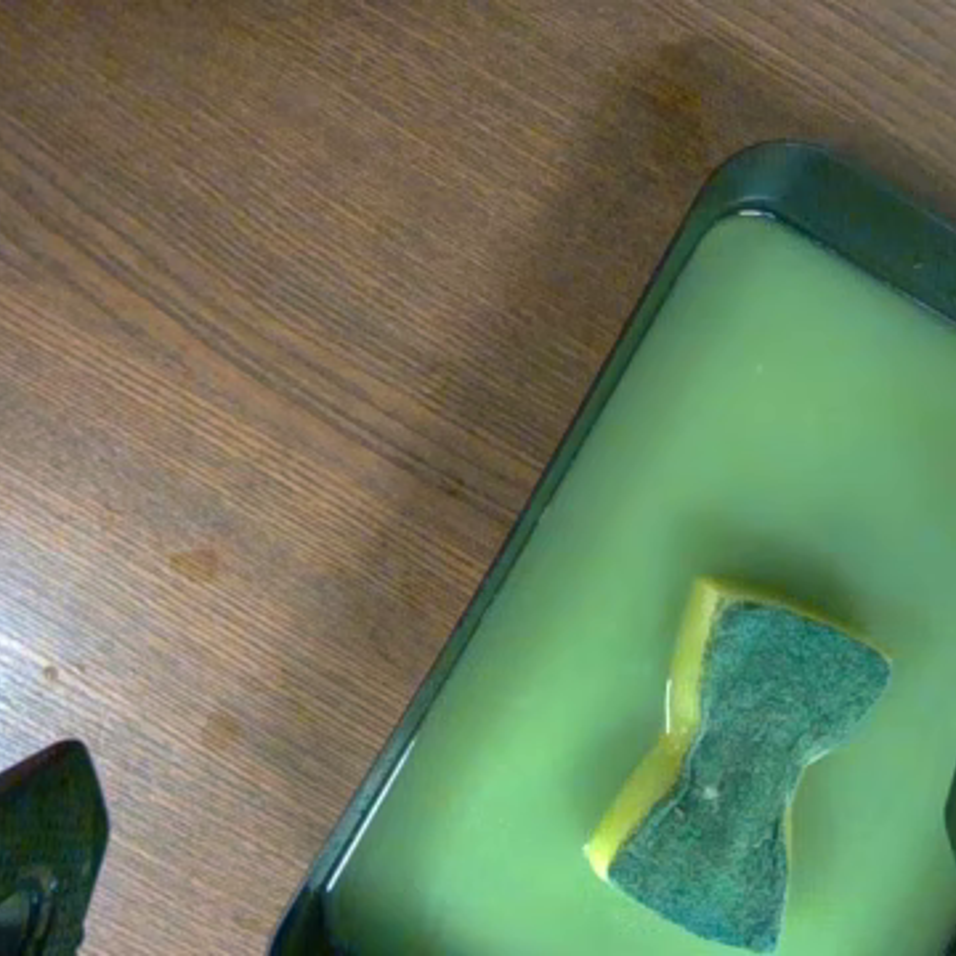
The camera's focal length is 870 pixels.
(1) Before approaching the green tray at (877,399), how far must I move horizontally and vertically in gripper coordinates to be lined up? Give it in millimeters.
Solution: 105 mm right; 22 mm down
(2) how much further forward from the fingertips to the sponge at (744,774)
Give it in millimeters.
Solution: 107 mm
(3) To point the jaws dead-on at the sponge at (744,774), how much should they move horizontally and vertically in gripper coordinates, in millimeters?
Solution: 59 mm right; 105 mm down
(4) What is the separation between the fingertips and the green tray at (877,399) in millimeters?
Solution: 205 mm
